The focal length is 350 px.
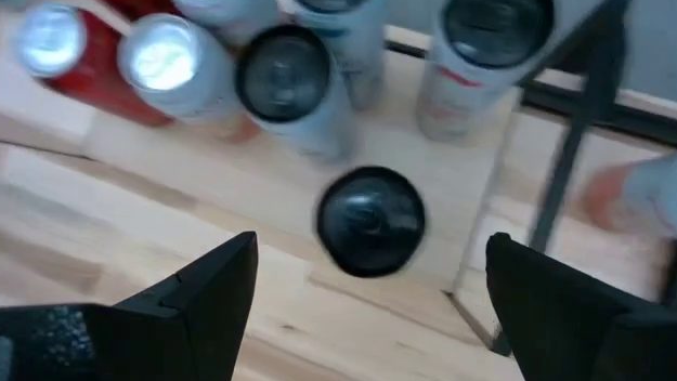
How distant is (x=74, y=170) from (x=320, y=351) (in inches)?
14.20

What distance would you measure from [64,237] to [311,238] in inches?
12.39

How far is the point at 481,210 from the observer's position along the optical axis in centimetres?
30.7

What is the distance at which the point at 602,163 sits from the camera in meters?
0.33

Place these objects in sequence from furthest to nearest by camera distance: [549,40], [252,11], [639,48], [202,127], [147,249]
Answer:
[147,249], [639,48], [202,127], [252,11], [549,40]

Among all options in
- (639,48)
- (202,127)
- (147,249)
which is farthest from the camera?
(147,249)

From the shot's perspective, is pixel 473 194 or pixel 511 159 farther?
pixel 511 159

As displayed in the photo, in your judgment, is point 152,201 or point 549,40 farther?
point 152,201

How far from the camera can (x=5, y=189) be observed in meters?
0.43

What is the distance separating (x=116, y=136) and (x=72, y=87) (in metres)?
0.12

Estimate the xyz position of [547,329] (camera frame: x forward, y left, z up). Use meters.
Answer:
(0.077, -0.046, -0.031)

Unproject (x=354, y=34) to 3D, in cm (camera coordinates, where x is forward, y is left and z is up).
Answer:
(19.6, -0.9, 8.7)

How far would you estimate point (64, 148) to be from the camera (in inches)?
16.85

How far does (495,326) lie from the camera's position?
13.14 inches

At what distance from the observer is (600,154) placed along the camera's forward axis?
32.9 cm

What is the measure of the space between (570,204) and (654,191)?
0.08 m

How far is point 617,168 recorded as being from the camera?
0.30 m

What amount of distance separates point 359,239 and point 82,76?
229 mm

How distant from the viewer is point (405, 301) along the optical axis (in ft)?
1.15

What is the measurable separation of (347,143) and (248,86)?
10.6 cm

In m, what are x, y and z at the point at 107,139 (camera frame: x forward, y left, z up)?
(0.367, 0.241, 0.054)

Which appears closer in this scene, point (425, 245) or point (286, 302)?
point (425, 245)

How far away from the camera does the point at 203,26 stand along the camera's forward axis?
25.6cm
